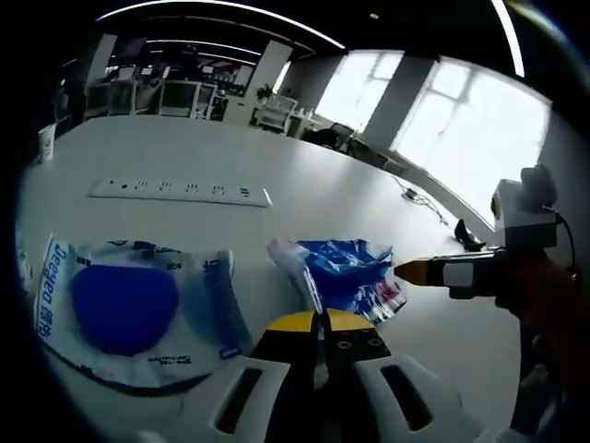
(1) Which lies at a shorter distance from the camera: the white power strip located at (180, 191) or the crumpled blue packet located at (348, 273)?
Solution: the crumpled blue packet
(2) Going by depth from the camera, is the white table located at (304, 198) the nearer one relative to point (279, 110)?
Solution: yes
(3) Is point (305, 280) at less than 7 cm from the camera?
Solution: no
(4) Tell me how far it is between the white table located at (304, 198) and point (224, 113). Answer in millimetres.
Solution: approx. 2632 mm
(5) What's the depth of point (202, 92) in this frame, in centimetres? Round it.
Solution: approx. 143 cm
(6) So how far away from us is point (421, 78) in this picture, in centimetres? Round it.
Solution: approx. 177 cm
